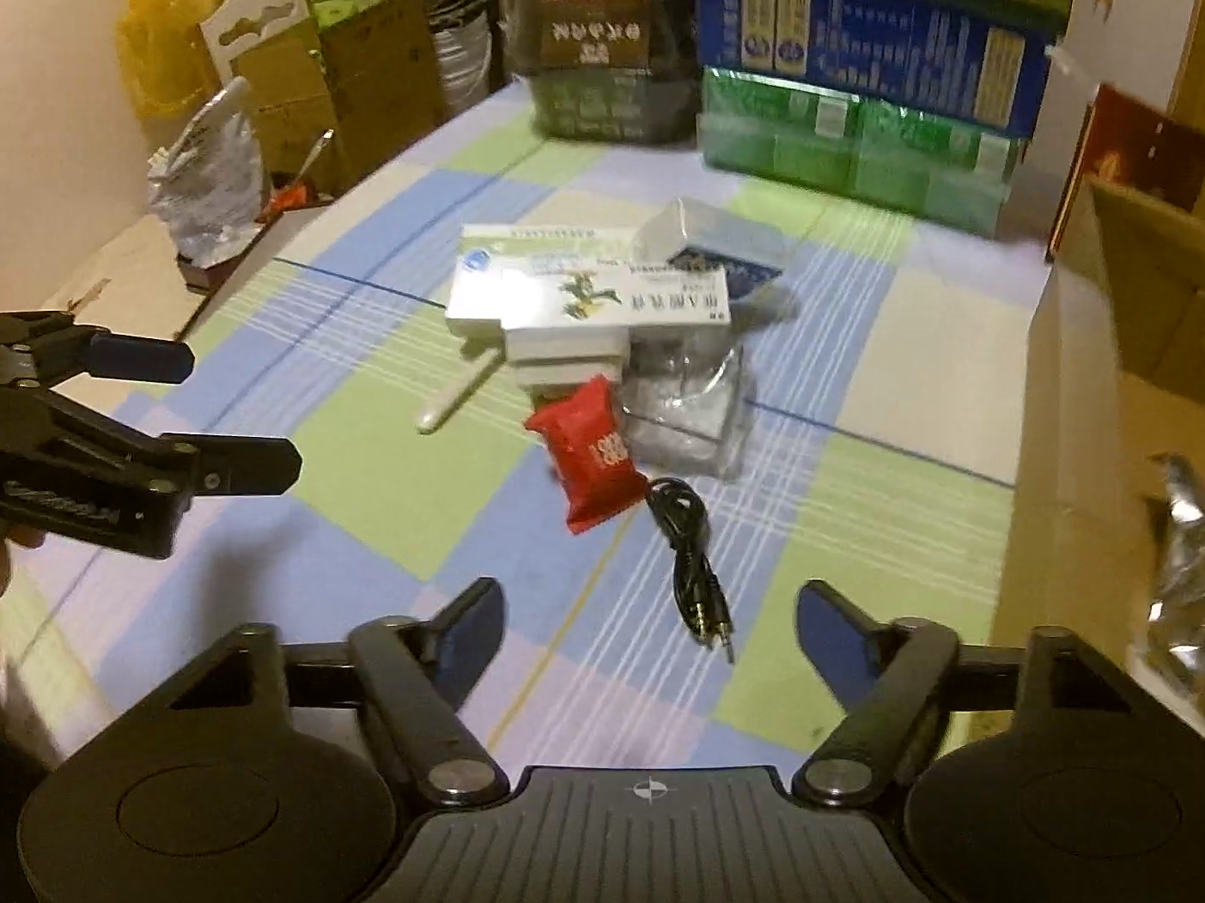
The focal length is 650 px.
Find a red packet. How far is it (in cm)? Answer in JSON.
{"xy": [600, 481], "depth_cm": 30.6}
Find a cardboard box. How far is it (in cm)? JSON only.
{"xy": [1173, 337], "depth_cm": 32.1}
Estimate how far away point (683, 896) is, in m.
0.042
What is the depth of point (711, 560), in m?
0.300
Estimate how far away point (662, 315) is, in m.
0.348
